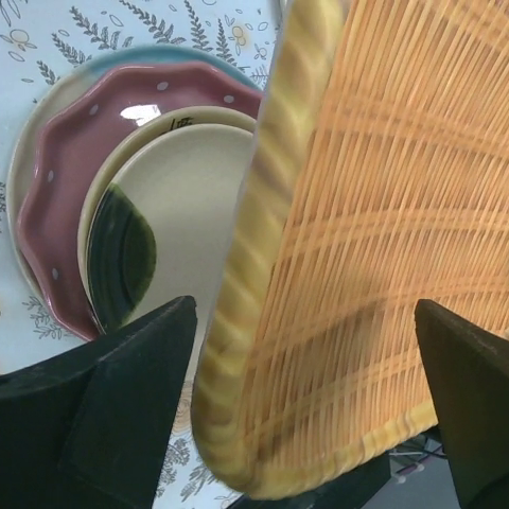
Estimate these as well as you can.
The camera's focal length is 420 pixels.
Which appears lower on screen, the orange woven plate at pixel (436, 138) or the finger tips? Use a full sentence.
In the camera image, the finger tips appear lower than the orange woven plate at pixel (436, 138).
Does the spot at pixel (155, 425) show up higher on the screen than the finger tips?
No.
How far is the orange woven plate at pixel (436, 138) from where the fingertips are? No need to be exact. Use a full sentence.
The gap from the gripper tips to the orange woven plate at pixel (436, 138) is around 3 in.
